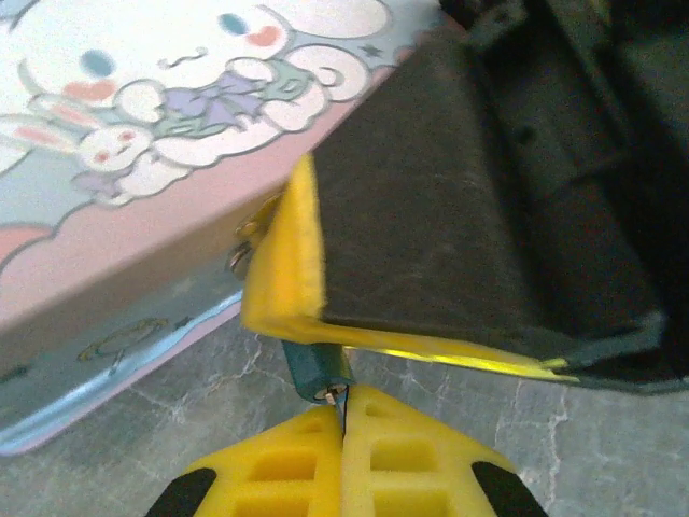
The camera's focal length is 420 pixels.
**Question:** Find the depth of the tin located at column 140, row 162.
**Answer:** Roughly 8.2 centimeters from the viewpoint.

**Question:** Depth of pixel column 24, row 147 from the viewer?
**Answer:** Somewhere near 7.8 centimeters.

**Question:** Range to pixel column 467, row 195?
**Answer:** It's roughly 6.1 centimeters from the lens.

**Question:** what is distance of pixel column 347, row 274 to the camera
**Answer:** Roughly 7.0 centimeters from the viewpoint.

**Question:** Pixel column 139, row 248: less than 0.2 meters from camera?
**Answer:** Yes

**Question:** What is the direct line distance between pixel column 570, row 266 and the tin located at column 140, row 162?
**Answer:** roughly 7.7 centimeters

